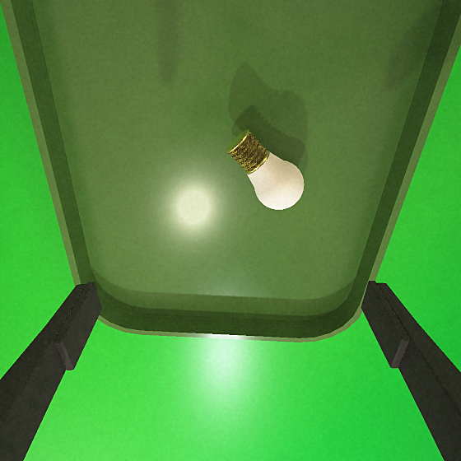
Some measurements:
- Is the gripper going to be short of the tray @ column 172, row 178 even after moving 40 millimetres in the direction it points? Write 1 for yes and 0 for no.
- 1
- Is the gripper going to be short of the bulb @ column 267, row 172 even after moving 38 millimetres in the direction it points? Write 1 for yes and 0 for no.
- 1
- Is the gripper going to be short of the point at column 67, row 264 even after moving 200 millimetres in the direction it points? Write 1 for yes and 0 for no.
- 0
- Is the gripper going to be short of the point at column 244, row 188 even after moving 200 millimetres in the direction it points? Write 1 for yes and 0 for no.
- 0
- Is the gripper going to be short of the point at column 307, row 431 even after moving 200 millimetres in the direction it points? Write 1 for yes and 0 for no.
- 0
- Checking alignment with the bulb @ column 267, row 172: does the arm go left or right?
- My answer: right.
